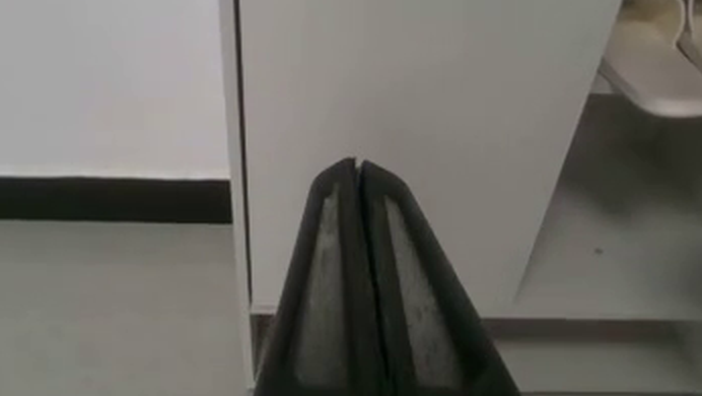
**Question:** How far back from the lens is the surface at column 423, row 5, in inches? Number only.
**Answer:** 14.2

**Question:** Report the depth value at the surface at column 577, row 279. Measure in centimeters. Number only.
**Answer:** 58.1

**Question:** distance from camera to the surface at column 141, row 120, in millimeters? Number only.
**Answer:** 671

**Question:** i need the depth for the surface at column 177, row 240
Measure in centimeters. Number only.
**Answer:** 72.2

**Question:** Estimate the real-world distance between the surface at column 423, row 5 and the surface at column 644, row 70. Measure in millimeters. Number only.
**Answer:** 196

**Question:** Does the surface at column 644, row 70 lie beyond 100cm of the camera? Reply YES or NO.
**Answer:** NO

